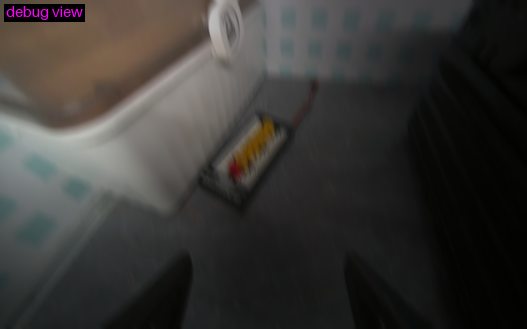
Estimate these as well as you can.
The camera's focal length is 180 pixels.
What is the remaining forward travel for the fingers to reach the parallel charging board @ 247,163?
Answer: 146 mm
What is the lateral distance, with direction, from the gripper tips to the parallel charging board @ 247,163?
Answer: 22 mm left
